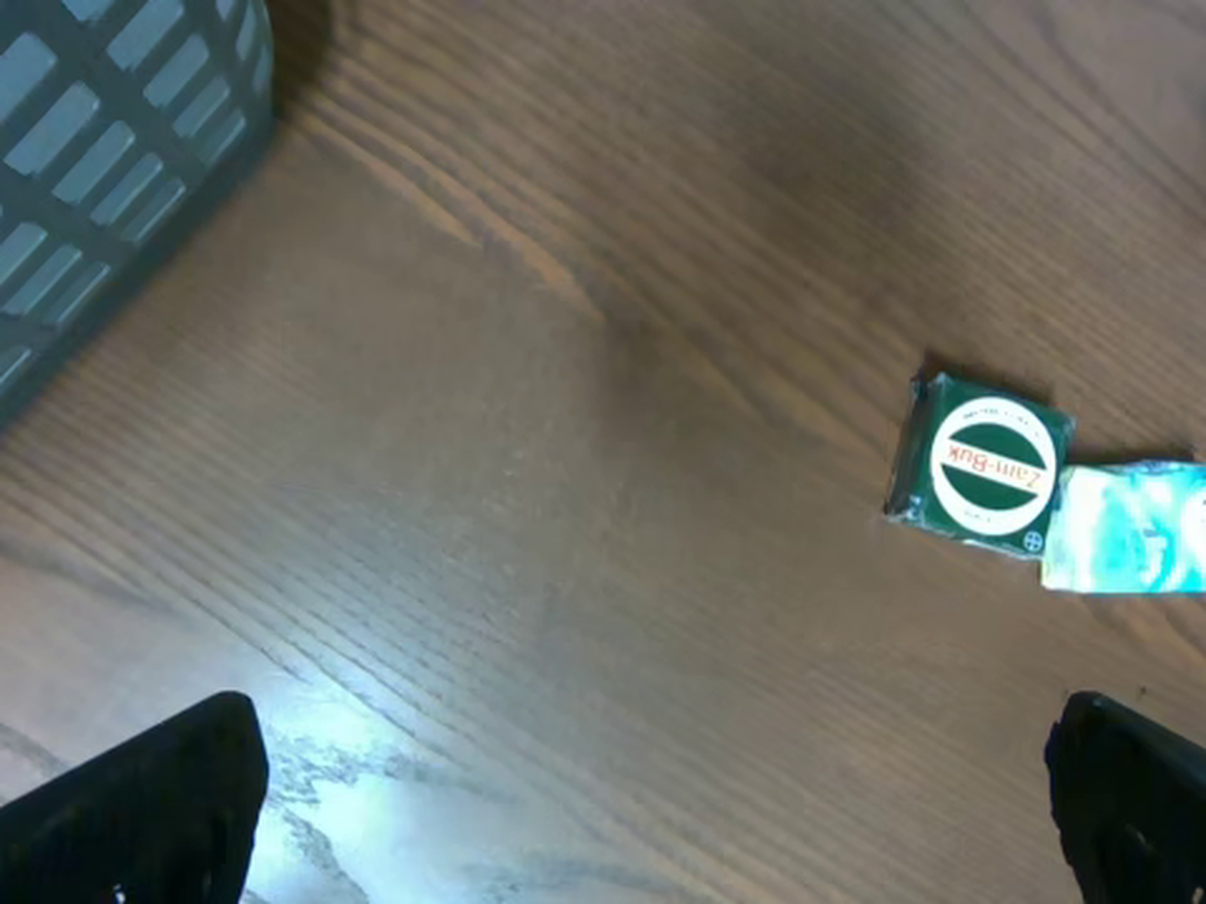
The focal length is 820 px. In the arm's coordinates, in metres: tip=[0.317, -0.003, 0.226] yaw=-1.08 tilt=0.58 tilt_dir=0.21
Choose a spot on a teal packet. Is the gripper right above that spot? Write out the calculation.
Teal packet: at (1136, 541)
Where the gripper would land: (542, 596)
Offset right in the image ≈ 0.240 m
Offset up in the image ≈ 0.024 m
Image right, in the arm's axes = (cos(yaw), sin(yaw)) = (cos(-1.08), sin(-1.08)) = (0.471, -0.882)
Image up, in the arm's axes = (-sin(yaw), cos(yaw)) = (0.882, 0.471)
Move = offset right × image right + offset up × image up = 0.240 × (0.471, -0.882) + 0.024 × (0.882, 0.471) = (0.134, -0.200) m
Target = tip + move = (0.317, -0.003) + (0.134, -0.200) = (0.451, -0.203) m
Distance to move = √(0.134² + (-0.200)²) = 0.241 m
Lined up (within 0.02 m)? 0.241 ≥ 0.02, so no
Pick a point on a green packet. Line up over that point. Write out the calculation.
Green packet: at (981, 455)
Where the gripper would land: (542, 596)
Offset right in the image ≈ 0.174 m
Offset up in the image ≈ 0.058 m
Image right, in the arm's axes = (cos(yaw), sin(yaw)) = (cos(-1.08), sin(-1.08)) = (0.471, -0.882)
Image up, in the arm's axes = (-sin(yaw), cos(yaw)) = (0.882, 0.471)
Move = offset right × image right + offset up × image up = 0.174 × (0.471, -0.882) + 0.058 × (0.882, 0.471) = (0.133, -0.126) m
Target = tip + move = (0.317, -0.003) + (0.133, -0.126) = (0.450, -0.129) m
Distance to move = √(0.133² + (-0.126)²) = 0.183 m
Lined up to begin with (within 0.02 m)? 0.183 ≥ 0.02, so no
